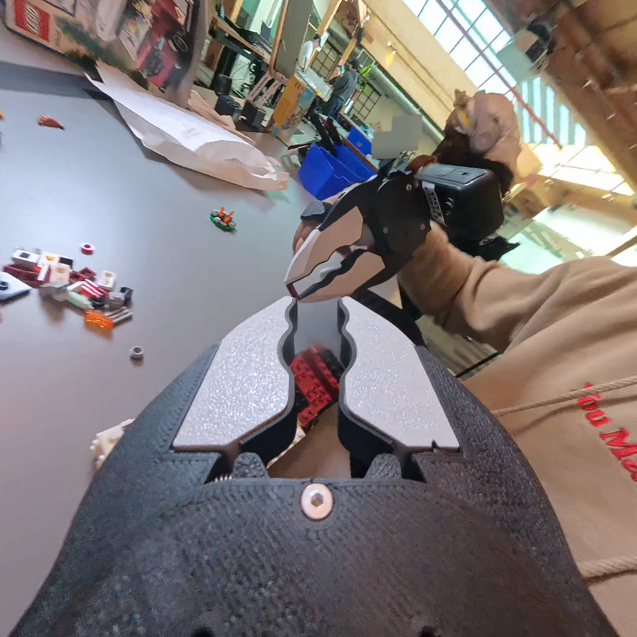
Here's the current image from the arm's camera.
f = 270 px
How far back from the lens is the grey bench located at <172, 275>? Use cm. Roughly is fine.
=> The camera is 24 centimeters from the grey bench located at <172, 275>.
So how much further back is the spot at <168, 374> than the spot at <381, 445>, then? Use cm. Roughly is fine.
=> Looks like 12 centimeters.
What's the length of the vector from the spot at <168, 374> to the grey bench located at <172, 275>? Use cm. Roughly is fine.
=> roughly 10 centimeters
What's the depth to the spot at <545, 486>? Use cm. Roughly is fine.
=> The depth is 21 centimeters.
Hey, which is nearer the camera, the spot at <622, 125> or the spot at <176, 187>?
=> The closer one is the spot at <176, 187>.
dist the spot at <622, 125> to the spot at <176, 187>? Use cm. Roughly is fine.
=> About 573 centimeters.
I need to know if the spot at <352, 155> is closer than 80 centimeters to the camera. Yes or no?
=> No.
